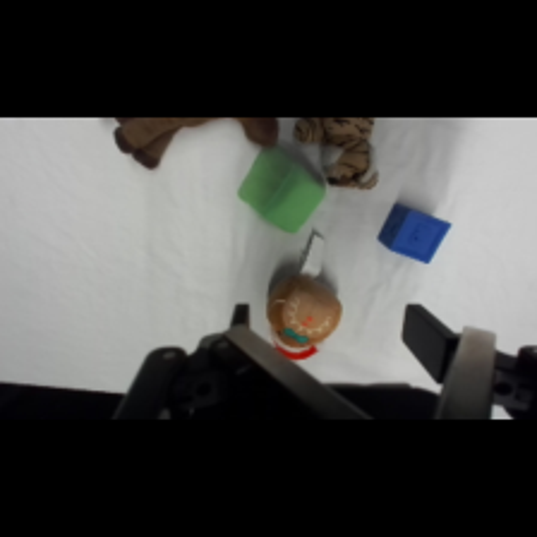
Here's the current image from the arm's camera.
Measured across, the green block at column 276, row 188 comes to 3.7 inches.
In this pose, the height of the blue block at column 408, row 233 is 2.1 inches.
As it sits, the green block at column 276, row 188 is 1.8 inches tall.
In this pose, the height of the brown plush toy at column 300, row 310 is 3.2 inches.
